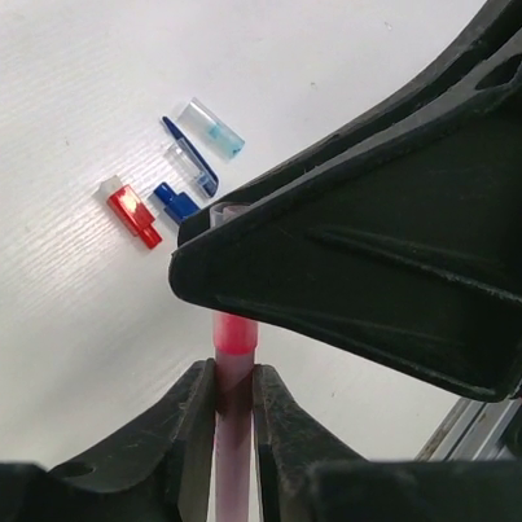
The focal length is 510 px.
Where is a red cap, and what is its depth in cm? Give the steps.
Position in the image: (124, 202)
Opposite edges: (108, 181), (157, 243)
Span in the image = √((157 - 108)² + (243 - 181)²) = 79 px
Actual span ≈ 4.2 cm
Distance from the camera = focal length · actual span / span in the image = 510 · 4.2 / 79 = 27.1 cm
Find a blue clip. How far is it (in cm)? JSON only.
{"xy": [179, 205], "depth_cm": 27.2}
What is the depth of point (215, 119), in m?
0.291
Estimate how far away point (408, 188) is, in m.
0.104
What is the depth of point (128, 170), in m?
0.272
